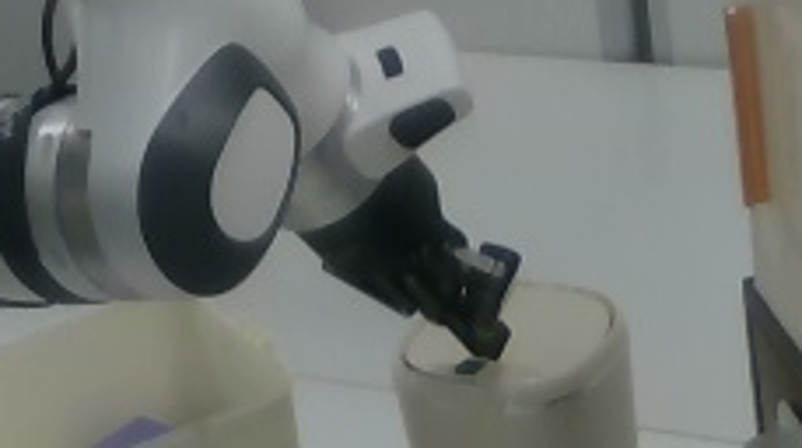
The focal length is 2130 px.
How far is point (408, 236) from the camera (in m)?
1.091
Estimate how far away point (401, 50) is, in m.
1.045
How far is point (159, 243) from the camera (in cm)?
92.4
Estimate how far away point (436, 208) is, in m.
1.103
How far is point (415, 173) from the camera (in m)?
1.088
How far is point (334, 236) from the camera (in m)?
1.075
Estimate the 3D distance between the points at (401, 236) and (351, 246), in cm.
2.6
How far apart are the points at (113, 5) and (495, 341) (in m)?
0.340
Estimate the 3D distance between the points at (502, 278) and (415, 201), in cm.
6.4
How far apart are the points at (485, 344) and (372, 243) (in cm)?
13.7
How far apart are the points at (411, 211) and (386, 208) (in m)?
0.018
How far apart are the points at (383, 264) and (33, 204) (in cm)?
20.9
